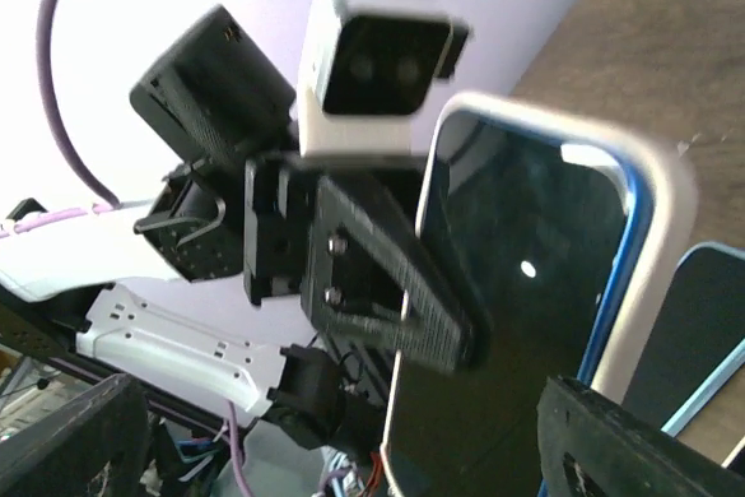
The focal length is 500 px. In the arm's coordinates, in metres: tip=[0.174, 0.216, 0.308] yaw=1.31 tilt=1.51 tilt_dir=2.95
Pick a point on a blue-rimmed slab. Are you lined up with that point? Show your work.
Blue-rimmed slab: pixel (701, 329)
Going straight down, the gripper lands: below the image
Gap right in the image ≈ 0.038 m
Gap up in the image ≈ 0.190 m
Image right, in the arm's axes = (cos(yaw), sin(yaw)) = (cos(1.31), sin(1.31)) = (0.258, 0.966)
Image up, in the arm's axes = (-sin(yaw), cos(yaw)) = (-0.966, 0.258)
Move = gap right × image right + gap up × image up = 0.038 × (0.258, 0.966) + 0.190 × (-0.966, 0.258) = (-0.174, 0.086) m
Target = tip + move = (0.174, 0.216) + (-0.174, 0.086) = (0.000, 0.302) m
Distance to move = √((-0.174)² + 0.086²) = 0.194 m
Lined up (within 0.02 m)? 0.194 ≥ 0.02, so no
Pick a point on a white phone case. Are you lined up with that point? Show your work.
White phone case: pixel (661, 214)
Going straight down, the gripper lands: below the image
Gap right in the image ≈ 0.063 m
Gap up in the image ≈ 0.016 m
Image right, in the arm's axes = (cos(yaw), sin(yaw)) = (cos(1.31), sin(1.31)) = (0.258, 0.966)
Image up, in the arm's axes = (-sin(yaw), cos(yaw)) = (-0.966, 0.258)
Move = gap right × image right + gap up × image up = 0.063 × (0.258, 0.966) + 0.016 × (-0.966, 0.258) = (0.001, 0.065) m
Target = tip + move = (0.174, 0.216) + (0.001, 0.065) = (0.175, 0.281) m
Distance to move = √(0.001² + 0.065²) = 0.065 m
Lined up (within 0.02 m)? 0.065 ≥ 0.02, so no
